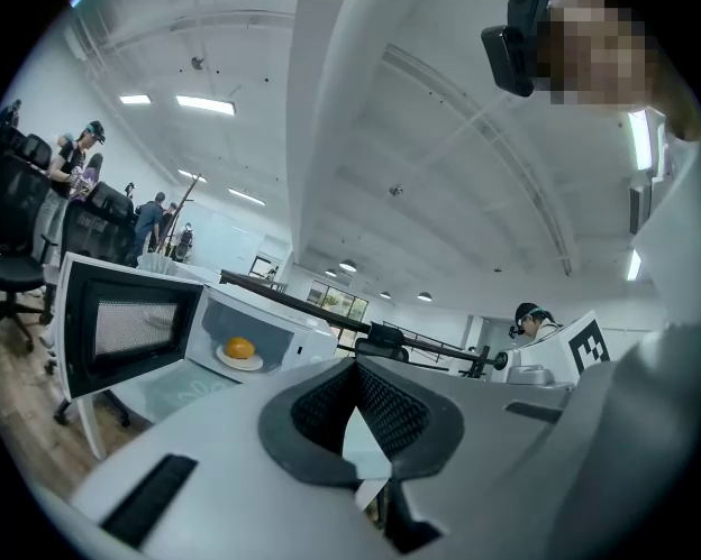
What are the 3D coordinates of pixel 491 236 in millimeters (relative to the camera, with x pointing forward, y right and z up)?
(2991, 3048, 941)

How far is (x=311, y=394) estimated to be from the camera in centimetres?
7.0

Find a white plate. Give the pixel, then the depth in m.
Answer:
(243,363), 0.434 m

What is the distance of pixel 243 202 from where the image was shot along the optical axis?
4.241 metres

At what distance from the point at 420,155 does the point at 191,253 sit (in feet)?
18.406

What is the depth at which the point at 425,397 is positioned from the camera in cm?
6.1

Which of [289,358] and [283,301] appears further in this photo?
[283,301]

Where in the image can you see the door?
(118,330)

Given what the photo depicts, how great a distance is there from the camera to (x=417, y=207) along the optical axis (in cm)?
323.0

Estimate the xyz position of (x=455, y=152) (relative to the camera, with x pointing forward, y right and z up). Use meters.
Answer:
(1.812, 1.477, 1.796)

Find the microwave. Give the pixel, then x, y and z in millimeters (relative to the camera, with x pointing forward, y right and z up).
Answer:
(303, 336), at (458, -132, -160)

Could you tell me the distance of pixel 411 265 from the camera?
17.115 ft

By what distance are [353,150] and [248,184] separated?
11.229 ft

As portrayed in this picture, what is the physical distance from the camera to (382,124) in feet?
6.019

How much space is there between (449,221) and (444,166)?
136.9 centimetres

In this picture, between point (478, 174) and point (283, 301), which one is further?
point (478, 174)

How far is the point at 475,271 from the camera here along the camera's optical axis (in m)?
4.363

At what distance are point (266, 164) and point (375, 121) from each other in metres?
2.758

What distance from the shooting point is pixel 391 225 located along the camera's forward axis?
13.117ft

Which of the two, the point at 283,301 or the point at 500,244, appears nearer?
the point at 283,301
